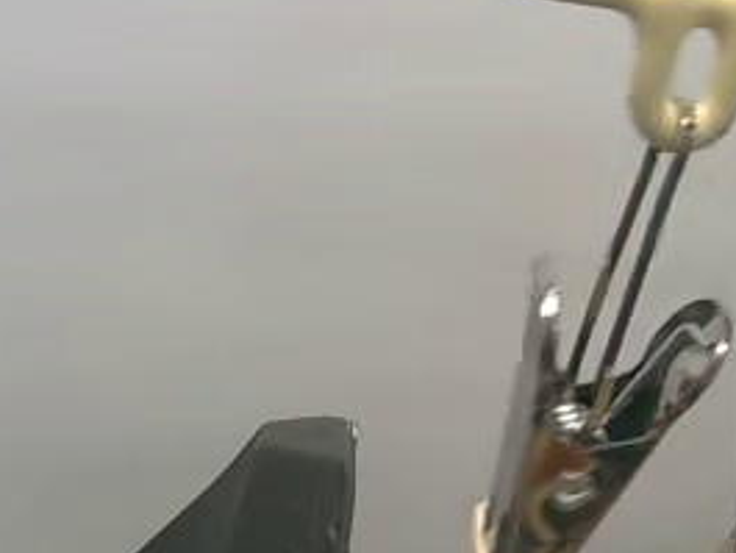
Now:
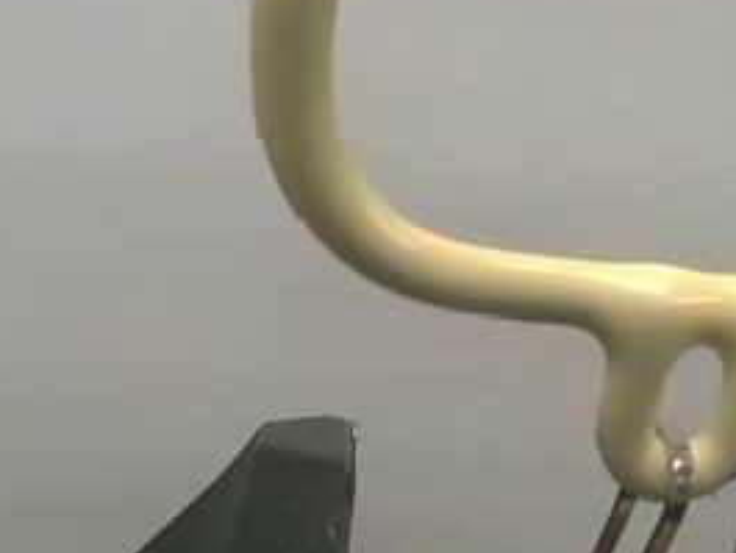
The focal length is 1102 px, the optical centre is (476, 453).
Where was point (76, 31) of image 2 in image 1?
out of view
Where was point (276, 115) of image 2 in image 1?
moved
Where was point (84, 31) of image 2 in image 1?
out of view
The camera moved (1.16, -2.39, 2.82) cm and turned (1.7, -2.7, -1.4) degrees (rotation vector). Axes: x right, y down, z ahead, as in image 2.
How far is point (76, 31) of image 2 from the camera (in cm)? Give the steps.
In image 1: out of view, so can't triangulate
Depth ≈ 56.7 cm
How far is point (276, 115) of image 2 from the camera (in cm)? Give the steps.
In image 1: it moved, so can't triangulate
Depth ≈ 8.3 cm
